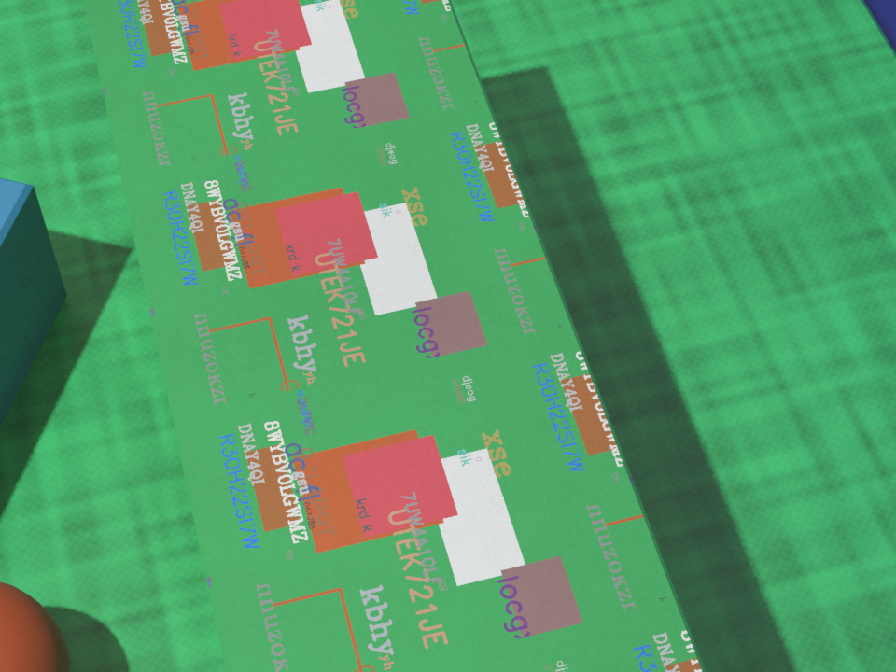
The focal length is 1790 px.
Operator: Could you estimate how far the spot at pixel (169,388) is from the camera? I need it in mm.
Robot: 329 millimetres.
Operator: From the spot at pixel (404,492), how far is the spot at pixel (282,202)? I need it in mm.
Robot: 71 millimetres.
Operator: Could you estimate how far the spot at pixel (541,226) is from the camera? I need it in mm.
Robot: 443 millimetres.
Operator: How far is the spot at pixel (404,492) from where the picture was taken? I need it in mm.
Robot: 316 millimetres.
